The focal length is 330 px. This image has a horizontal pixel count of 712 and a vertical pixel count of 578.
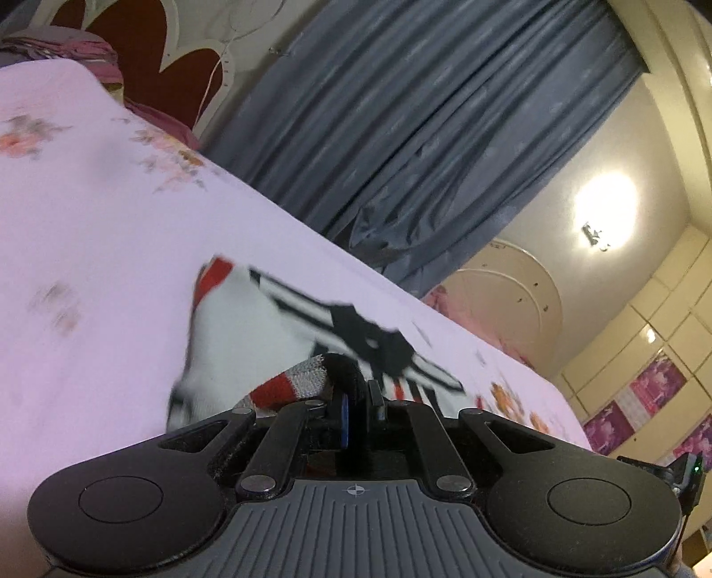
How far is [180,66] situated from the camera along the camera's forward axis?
1131 millimetres

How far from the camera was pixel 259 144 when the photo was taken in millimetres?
1418

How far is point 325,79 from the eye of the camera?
4.244ft

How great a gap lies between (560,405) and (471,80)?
1.530 meters

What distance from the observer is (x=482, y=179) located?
5.199ft

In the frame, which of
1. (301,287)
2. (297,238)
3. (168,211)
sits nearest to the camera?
(168,211)

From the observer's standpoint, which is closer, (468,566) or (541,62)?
(468,566)

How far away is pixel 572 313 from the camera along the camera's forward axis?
2.380 m

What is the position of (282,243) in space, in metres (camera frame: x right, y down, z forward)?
(-0.106, -0.089, 0.462)

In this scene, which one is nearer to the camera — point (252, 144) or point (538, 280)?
point (252, 144)

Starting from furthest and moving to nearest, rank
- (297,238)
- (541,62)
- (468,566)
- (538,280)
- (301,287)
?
(538,280), (541,62), (297,238), (301,287), (468,566)

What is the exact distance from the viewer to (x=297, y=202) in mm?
1615

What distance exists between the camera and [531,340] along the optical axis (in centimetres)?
242.8

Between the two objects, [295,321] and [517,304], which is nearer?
[295,321]

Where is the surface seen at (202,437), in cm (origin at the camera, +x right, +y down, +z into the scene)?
(-4.2, 3.6, 7.9)

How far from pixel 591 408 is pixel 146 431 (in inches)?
129.51

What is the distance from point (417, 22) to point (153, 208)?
5.299 feet

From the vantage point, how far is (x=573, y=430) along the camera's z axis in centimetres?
83.4

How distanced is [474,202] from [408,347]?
1.434 metres

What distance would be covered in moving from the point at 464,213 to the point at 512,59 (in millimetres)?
950

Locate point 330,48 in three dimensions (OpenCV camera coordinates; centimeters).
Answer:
(-12.2, -120.2, 120.5)

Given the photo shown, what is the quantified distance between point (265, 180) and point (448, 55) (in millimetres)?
1128

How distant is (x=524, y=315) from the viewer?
2.277 meters
